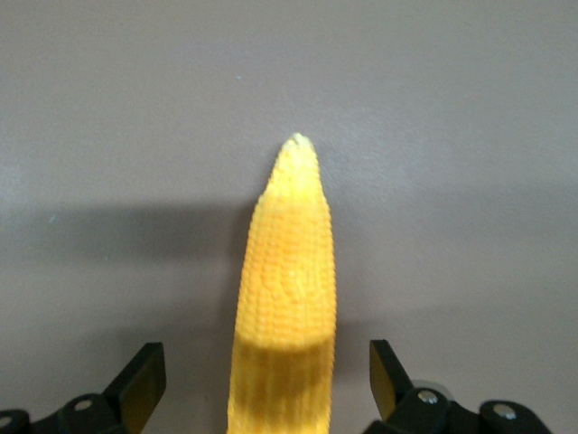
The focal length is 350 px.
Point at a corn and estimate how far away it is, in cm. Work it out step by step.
Location: (284, 345)
Opposite edges: (241, 282), (335, 288)
Size in pixels = sqrt((335 - 241)^2 + (288 - 282)^2) = 94 px
Actual size: about 4.3 cm
Depth = focal length * actual size / size in pixels = 350 * 4.3 / 94 = 16.0 cm
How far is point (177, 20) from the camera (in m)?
0.169
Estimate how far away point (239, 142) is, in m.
0.176
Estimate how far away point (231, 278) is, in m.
0.180
